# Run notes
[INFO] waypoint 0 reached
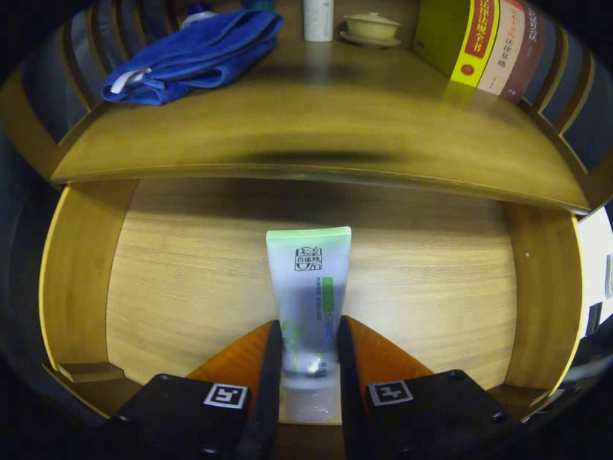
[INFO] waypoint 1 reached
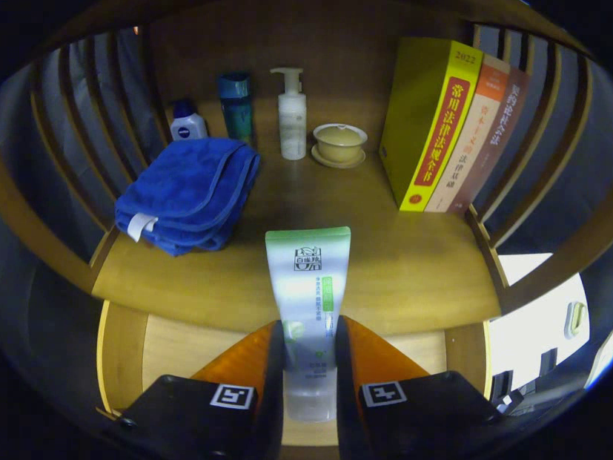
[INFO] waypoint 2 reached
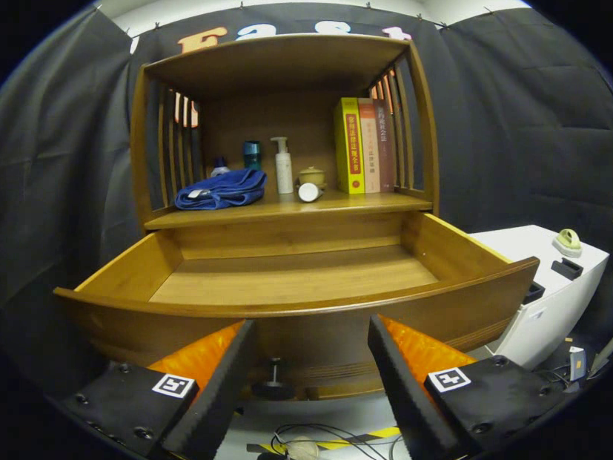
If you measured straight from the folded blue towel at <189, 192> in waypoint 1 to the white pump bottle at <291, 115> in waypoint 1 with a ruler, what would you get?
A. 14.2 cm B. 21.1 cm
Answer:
B.
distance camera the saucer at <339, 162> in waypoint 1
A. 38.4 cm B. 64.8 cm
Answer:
A.
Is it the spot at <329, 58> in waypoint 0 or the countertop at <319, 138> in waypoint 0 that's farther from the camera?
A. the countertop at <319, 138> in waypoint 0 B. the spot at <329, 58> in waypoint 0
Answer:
B.
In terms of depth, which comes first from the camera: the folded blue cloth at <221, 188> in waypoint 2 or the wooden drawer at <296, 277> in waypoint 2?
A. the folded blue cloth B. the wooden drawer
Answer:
B.
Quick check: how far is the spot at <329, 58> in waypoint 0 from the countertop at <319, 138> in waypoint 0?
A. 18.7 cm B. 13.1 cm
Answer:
A.
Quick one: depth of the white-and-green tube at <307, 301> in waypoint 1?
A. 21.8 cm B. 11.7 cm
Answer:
B.
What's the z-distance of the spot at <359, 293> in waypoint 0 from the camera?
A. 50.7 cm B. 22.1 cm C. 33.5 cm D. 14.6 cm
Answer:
B.
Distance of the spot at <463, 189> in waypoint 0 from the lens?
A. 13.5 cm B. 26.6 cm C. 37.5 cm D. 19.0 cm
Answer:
A.
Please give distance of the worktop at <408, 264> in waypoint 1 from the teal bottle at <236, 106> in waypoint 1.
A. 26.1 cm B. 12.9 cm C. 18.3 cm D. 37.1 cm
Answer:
D.
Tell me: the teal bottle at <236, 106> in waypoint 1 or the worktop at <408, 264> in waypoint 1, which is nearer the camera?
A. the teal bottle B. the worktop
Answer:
B.
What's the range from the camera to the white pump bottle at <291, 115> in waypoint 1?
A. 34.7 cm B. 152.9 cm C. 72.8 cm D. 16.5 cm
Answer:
A.
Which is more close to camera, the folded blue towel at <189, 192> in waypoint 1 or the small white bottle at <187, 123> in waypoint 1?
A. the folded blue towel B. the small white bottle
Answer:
A.
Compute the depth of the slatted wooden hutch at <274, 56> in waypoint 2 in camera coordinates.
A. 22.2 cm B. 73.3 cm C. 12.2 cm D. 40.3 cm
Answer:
D.
